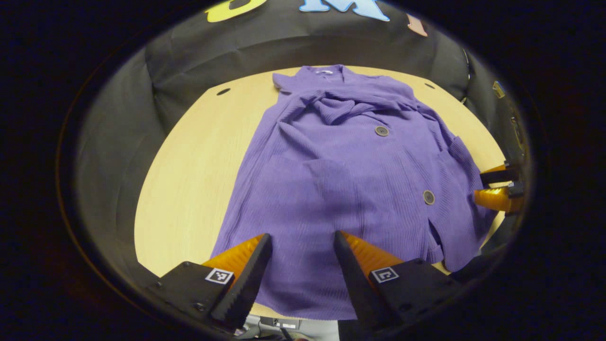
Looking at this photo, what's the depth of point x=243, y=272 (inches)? 3.0 inches.
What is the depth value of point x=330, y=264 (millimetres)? The depth is 128 millimetres.
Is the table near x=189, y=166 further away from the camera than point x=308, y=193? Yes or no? yes
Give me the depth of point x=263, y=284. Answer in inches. Close to 4.6 inches.
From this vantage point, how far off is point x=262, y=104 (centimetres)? Approximately 32.0 centimetres.
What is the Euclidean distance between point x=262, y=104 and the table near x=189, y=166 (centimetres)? Around 23.0 centimetres.
